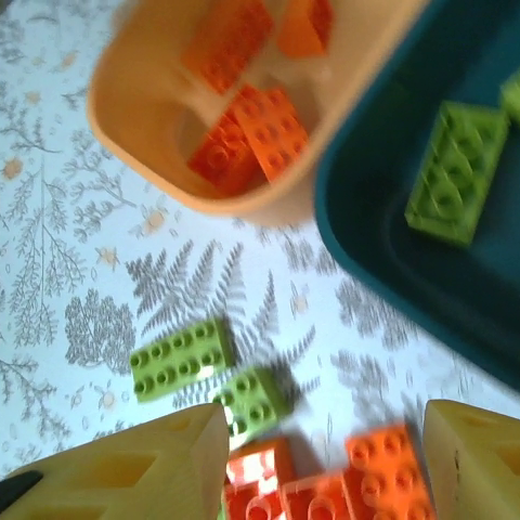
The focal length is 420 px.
To grasp the green brick at pixel (470,134), the gripper must open about 0.034 m.
The straight-line distance between the green brick at pixel (470,134) and the orange lego at pixel (275,132) is 0.104 m.
The longest side of the green brick at pixel (470,134) is approximately 0.069 m.
Along the camera's viewing axis, the green brick at pixel (470,134) is 0.209 m out.
Of the orange brick at pixel (384,479) and the orange lego at pixel (275,132), the one nearer the lens is the orange brick.
